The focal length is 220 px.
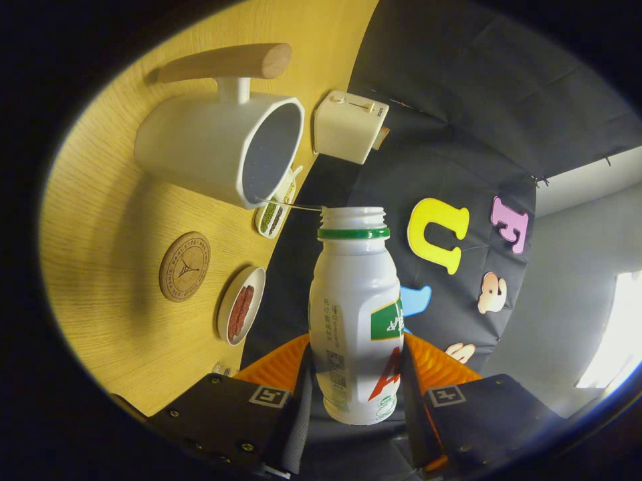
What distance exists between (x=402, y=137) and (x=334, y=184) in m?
0.347

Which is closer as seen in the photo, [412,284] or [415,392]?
[415,392]

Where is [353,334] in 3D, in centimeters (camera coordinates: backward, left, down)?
(-9.2, -1.3, 5.0)

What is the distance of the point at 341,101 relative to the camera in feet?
1.272

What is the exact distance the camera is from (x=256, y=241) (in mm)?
451

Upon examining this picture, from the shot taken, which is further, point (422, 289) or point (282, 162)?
point (422, 289)

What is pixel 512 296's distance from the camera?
71.5 centimetres

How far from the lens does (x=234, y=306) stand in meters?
0.350

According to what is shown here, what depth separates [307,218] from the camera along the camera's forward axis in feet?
2.477

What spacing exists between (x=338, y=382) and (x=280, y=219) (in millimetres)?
446

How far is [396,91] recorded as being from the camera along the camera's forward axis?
1.988 feet

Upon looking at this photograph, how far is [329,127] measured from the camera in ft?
1.476

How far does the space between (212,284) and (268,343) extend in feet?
1.975

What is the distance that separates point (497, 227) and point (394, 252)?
0.523 meters

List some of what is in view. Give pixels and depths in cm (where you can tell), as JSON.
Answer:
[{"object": "wooden handle", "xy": [229, 61]}, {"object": "wooden table", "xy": [108, 267]}, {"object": "white cup", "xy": [222, 147], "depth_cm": 8.8}, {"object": "small white dish", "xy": [241, 304], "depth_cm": 38.5}, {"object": "white box-shaped appliance", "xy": [349, 125], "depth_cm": 42.6}, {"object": "round cork coaster", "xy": [184, 266], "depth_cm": 20.0}]

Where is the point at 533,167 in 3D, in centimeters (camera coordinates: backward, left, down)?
(-62.0, -99.3, -44.0)

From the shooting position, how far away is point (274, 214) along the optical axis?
450 mm
